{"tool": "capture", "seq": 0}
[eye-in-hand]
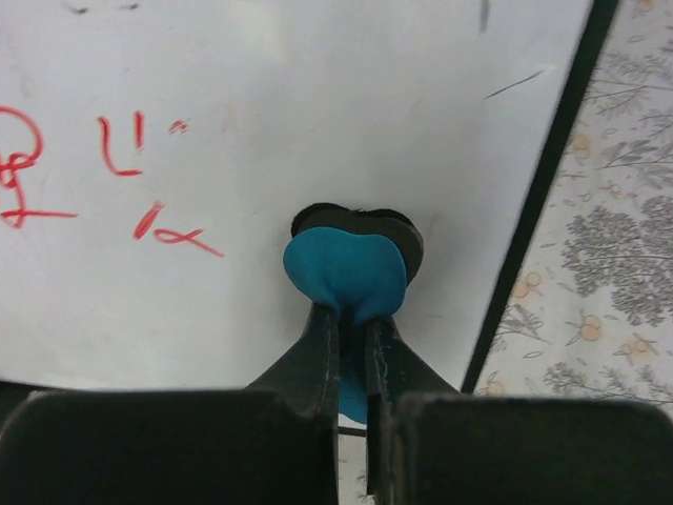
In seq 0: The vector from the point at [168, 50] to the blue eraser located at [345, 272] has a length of 7cm.
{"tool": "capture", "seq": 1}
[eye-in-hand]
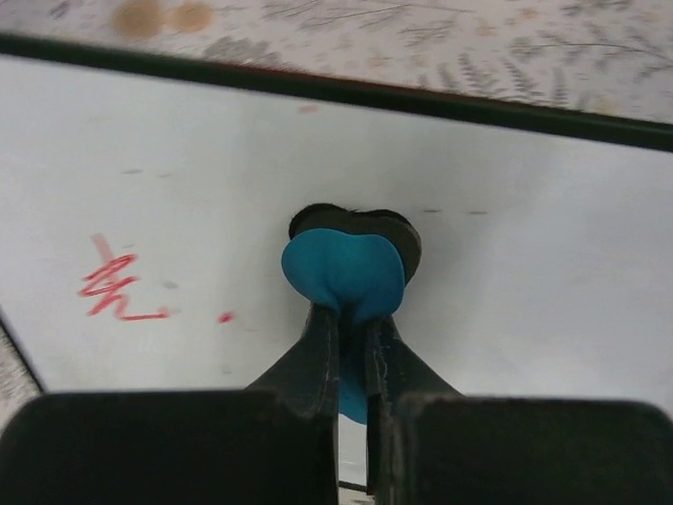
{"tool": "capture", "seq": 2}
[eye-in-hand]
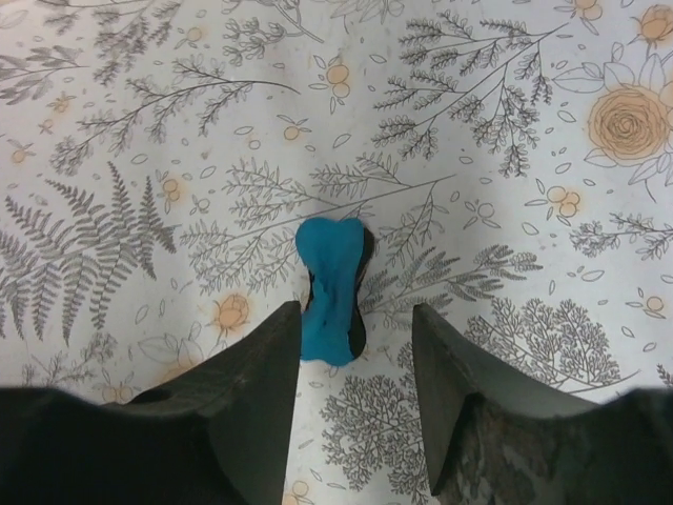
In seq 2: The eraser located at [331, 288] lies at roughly 22cm from the camera.
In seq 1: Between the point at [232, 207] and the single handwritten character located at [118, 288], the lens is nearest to the point at [232, 207].
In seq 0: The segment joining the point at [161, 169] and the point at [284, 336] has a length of 7cm.
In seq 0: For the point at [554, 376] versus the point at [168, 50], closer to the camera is the point at [168, 50].
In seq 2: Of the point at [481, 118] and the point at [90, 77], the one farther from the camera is the point at [90, 77].
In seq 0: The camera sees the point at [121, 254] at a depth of 16cm.
